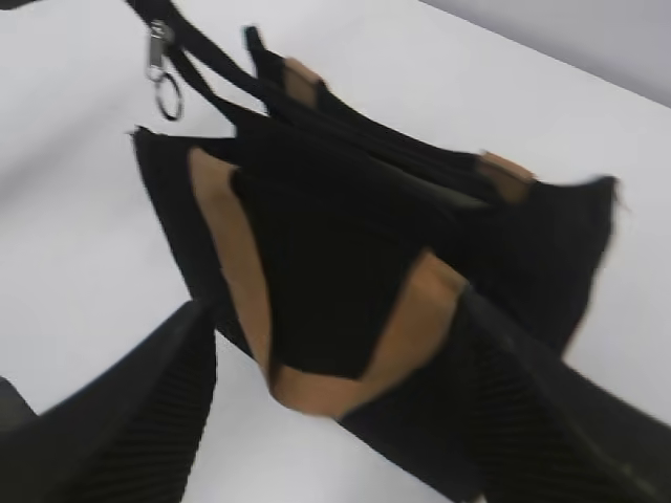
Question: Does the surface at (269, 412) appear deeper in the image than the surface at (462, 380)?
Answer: yes

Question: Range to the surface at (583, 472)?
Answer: 6.3 cm, roughly.

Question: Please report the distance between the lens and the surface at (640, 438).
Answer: I'd say 6.7 cm.

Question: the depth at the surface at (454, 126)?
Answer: Somewhere near 47.9 cm.

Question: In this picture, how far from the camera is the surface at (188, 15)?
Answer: Depth: 59.9 cm.

